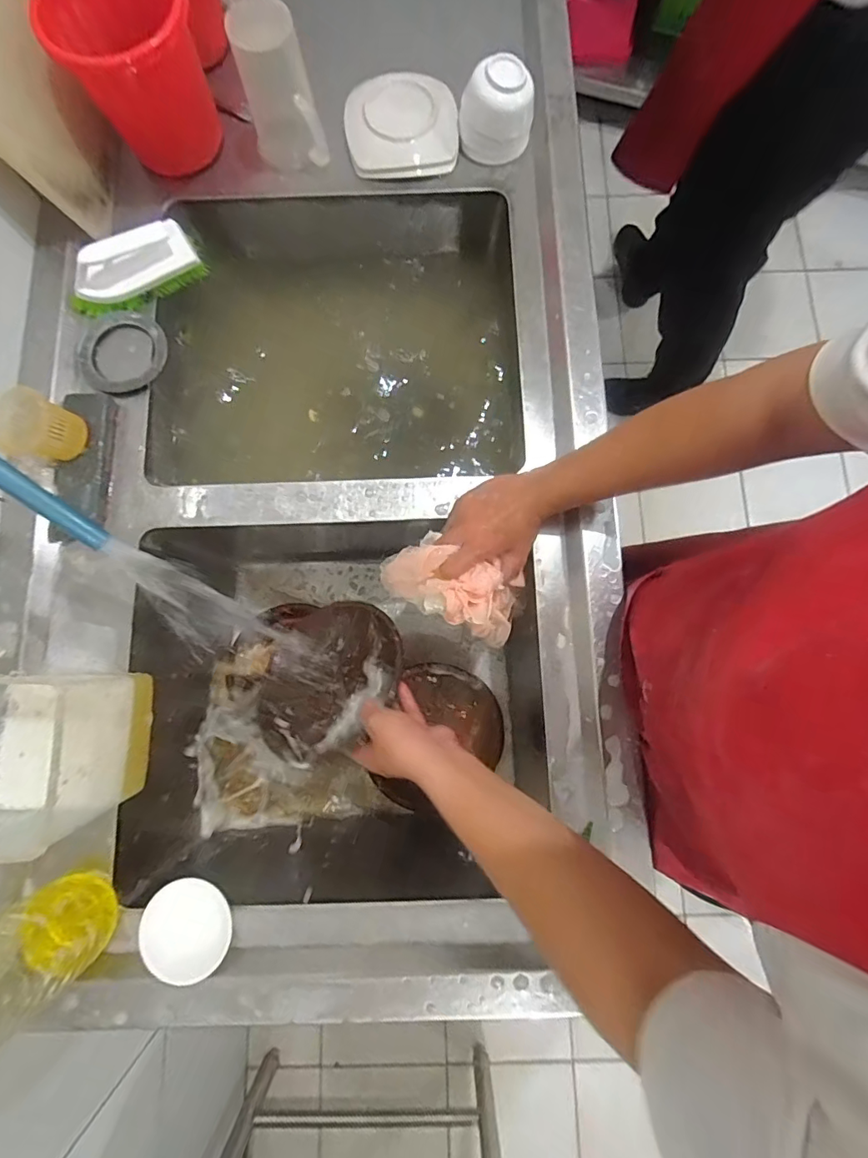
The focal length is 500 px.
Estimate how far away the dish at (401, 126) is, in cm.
65.5
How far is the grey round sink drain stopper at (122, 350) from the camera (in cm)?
61.4
